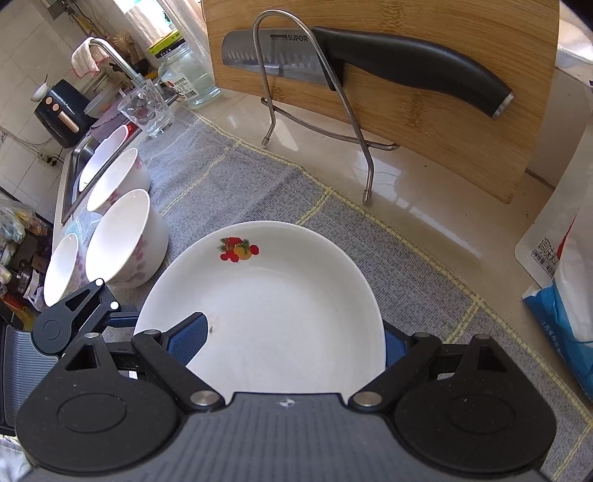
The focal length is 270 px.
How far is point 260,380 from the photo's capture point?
142mm

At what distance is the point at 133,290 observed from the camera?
26.7cm

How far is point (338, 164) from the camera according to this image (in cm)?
24.3

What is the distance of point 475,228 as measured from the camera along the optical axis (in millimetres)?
171

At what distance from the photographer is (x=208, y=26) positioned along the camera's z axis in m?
0.247

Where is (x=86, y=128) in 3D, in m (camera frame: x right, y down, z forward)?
(-0.872, -0.537, 0.867)

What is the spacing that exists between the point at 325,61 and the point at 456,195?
142mm

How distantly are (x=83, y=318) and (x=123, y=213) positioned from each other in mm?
143

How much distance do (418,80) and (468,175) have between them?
0.062m

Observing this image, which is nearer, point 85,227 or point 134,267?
point 134,267

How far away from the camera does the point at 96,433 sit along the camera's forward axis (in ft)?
0.119

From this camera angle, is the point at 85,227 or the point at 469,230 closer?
the point at 469,230

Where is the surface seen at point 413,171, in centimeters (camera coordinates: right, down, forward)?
(10.8, -6.9, 21.2)

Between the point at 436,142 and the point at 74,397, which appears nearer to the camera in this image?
the point at 74,397

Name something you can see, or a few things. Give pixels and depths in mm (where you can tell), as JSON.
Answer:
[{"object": "sink", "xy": [74, 174], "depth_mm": 698}, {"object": "glass", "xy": [147, 107]}, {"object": "wire rack", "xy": [353, 123]}, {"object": "black-handled knife", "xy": [390, 62], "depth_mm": 112}, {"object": "bamboo cutting board", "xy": [444, 122], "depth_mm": 124}]

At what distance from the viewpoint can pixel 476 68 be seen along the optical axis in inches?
3.12

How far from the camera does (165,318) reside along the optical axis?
0.163 metres

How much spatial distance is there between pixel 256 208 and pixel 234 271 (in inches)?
3.63
